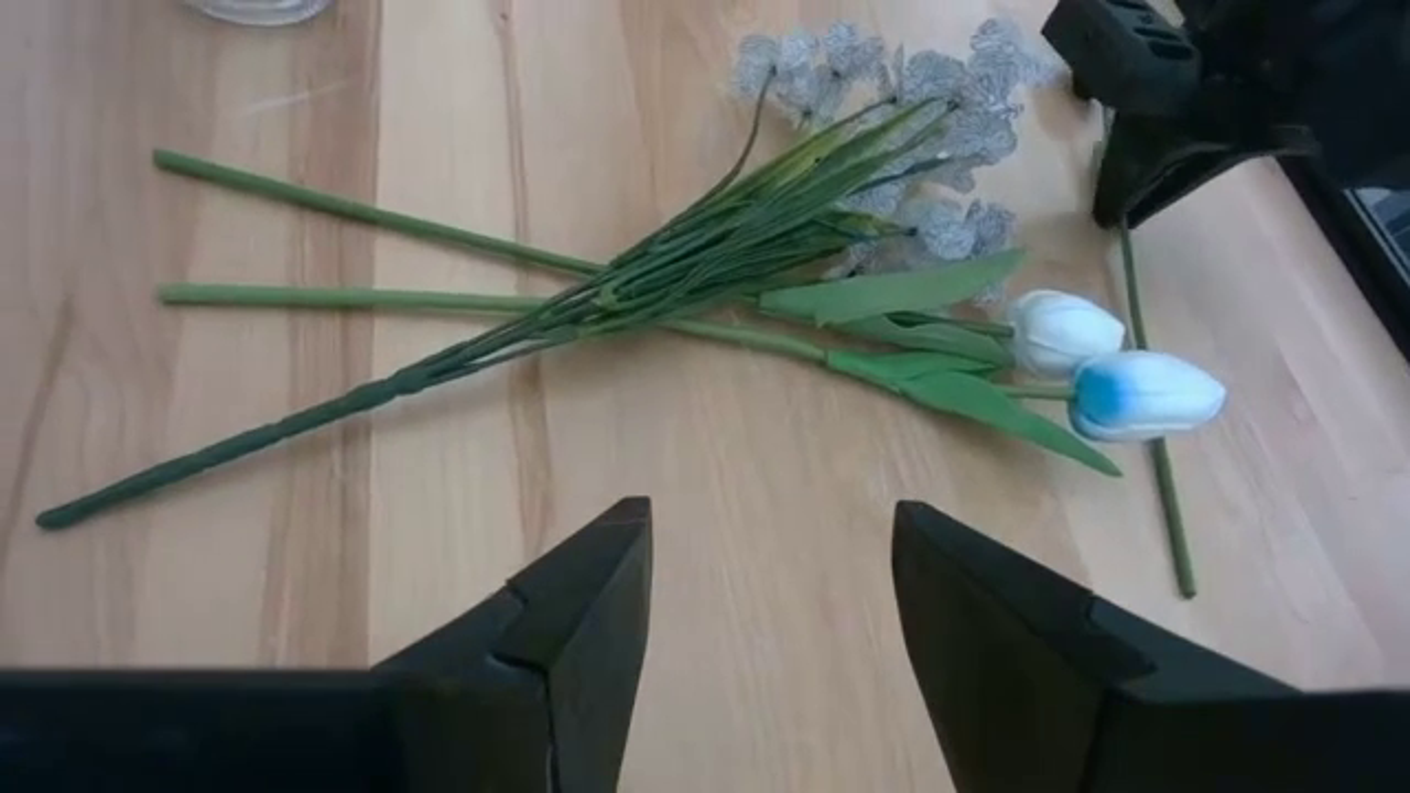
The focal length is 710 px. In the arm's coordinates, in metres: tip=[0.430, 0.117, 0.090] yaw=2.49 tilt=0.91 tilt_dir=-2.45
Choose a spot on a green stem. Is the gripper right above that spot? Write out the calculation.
Green stem: at (172, 161)
Where the gripper would land: (645, 642)
Error right in the image ≈ -0.147 m
Error up in the image ≈ 0.122 m
Image right, in the arm's axes = (cos(yaw), sin(yaw)) = (cos(2.49), sin(2.49)) = (-0.795, 0.606)
Image up, in the arm's axes = (-sin(yaw), cos(yaw)) = (-0.606, -0.795)
Move = error right × image right + error up × image up = -0.147 × (-0.795, 0.606) + 0.122 × (-0.606, -0.795) = (0.043, -0.186) m
New position = tip + move = (0.430, 0.117) + (0.043, -0.186) = (0.473, -0.069) m
Distance to move = √(0.043² + (-0.186)²) = 0.191 m
Lined up (within 0.02 m)? 0.191 ≥ 0.02, so no
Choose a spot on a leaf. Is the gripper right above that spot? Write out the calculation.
Leaf: at (869, 296)
Where the gripper would land: (645, 642)
Error right in the image ≈ 0.071 m
Error up in the image ≈ 0.117 m
Image right, in the arm's axes = (cos(yaw), sin(yaw)) = (cos(2.49), sin(2.49)) = (-0.795, 0.606)
Image up, in the arm's axes = (-sin(yaw), cos(yaw)) = (-0.606, -0.795)
Move = error right × image right + error up × image up = 0.071 × (-0.795, 0.606) + 0.117 × (-0.606, -0.795) = (-0.127, -0.050) m
New position = tip + move = (0.430, 0.117) + (-0.127, -0.050) = (0.303, 0.067) m
Distance to move = √((-0.127)² + (-0.050)²) = 0.136 m
Lined up (within 0.02 m)? 0.136 ≥ 0.02, so no
